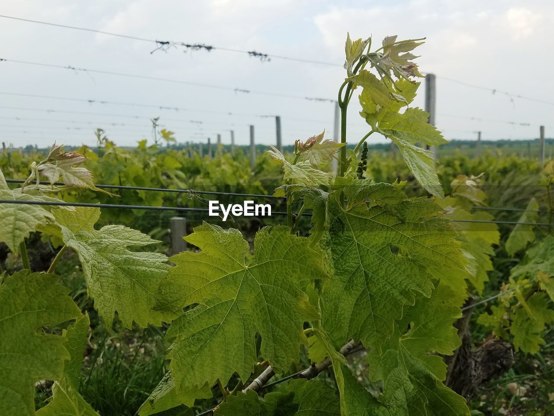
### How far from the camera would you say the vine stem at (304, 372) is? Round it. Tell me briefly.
Estimated at 26 inches.

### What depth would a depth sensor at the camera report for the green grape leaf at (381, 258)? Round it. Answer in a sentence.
The depth is 22 inches.

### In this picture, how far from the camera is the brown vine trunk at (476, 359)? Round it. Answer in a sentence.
Its depth is about 44 inches.

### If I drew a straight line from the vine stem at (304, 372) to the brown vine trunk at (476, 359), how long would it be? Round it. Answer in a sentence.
It comes to 22 inches.

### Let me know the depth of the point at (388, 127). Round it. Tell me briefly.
25 inches, roughly.

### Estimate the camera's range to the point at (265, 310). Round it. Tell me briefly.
Estimated at 21 inches.

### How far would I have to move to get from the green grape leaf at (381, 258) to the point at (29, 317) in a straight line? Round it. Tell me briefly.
Estimated: 11 inches.

